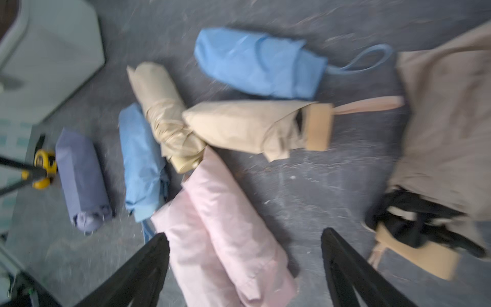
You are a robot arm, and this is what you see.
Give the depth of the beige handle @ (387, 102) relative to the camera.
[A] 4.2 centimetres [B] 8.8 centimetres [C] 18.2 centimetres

C

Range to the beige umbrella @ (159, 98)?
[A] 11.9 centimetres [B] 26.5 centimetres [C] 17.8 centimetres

B

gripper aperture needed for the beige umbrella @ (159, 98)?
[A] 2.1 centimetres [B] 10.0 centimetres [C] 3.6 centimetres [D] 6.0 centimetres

D

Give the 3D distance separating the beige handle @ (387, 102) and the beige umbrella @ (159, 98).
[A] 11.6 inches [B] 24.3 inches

A

